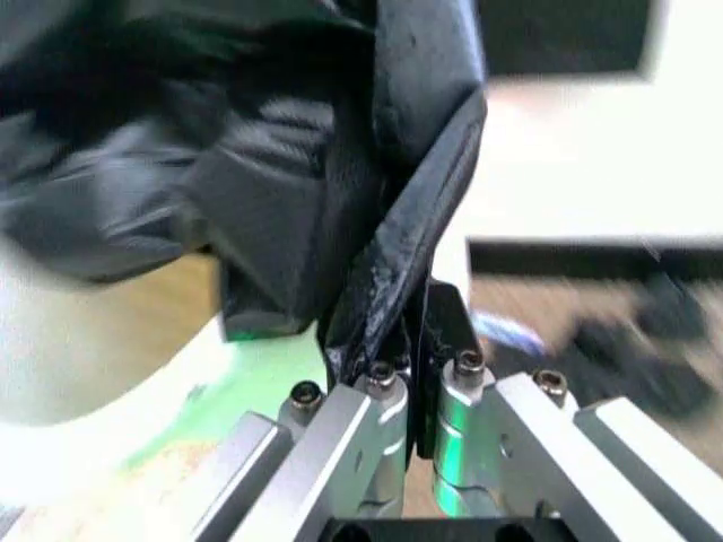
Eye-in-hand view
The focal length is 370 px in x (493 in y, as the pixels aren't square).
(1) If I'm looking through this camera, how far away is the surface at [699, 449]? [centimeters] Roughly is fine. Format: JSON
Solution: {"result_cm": 32}
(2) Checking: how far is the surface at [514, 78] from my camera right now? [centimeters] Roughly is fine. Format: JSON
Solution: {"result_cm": 41}
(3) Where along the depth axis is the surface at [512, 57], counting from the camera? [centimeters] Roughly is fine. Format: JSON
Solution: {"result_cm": 39}
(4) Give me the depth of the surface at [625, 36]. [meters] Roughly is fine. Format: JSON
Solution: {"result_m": 0.34}
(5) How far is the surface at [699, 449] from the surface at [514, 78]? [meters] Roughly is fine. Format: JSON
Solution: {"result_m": 0.32}
